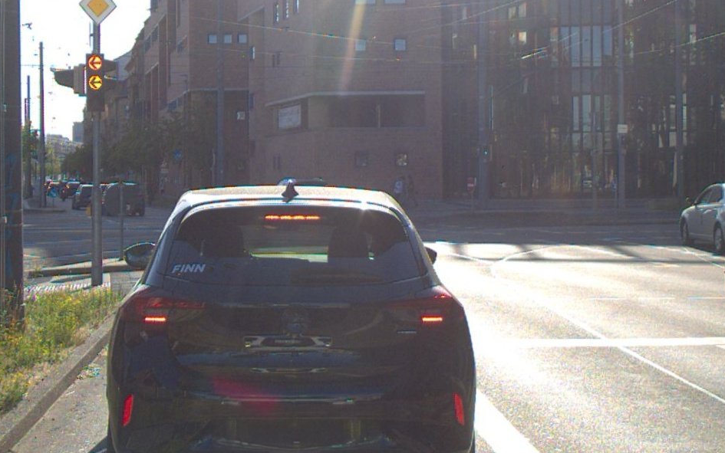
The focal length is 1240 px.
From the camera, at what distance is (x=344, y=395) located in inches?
209

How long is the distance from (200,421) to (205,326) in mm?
411

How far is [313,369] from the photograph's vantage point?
17.3 feet

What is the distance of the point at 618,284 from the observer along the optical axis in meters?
18.3

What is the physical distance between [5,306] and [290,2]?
70295mm

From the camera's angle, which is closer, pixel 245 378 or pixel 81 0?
pixel 245 378

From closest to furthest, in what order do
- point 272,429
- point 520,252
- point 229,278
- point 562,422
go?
1. point 272,429
2. point 229,278
3. point 562,422
4. point 520,252

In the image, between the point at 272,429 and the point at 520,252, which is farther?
the point at 520,252

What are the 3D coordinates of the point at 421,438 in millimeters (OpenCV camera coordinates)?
(247, 847, 5257)

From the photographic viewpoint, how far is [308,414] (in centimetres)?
527

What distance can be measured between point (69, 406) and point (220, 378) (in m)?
3.24

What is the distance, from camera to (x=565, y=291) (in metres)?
17.1

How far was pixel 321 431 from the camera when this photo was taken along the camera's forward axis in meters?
5.55

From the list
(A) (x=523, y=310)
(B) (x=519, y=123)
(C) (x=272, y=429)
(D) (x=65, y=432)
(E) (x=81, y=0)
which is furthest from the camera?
(B) (x=519, y=123)

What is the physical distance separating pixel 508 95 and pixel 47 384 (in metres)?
66.3

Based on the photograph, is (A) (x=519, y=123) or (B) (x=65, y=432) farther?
(A) (x=519, y=123)

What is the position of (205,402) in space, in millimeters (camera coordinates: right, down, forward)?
(-666, 714, 5274)

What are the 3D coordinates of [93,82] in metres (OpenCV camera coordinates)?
(-3.88, -1.98, 17.69)

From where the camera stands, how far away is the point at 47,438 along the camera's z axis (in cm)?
730

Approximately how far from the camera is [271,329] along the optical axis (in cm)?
522

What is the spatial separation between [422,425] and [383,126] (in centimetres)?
6959

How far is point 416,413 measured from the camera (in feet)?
17.6

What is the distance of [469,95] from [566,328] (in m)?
62.3
